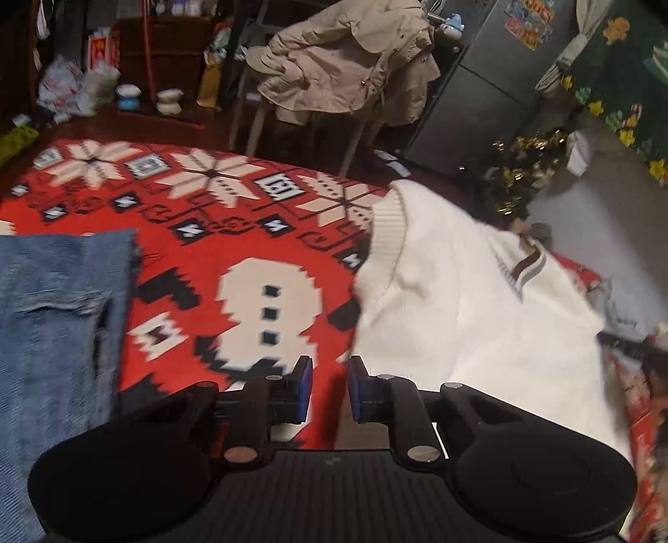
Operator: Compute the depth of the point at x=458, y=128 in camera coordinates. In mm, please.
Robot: 1302 mm
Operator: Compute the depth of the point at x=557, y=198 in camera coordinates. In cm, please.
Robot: 115 cm
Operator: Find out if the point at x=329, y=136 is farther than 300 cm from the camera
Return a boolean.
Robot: False
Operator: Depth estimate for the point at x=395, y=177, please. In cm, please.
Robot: 136 cm
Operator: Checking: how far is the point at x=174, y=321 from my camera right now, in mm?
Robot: 171 mm
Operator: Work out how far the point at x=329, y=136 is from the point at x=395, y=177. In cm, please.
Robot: 36 cm
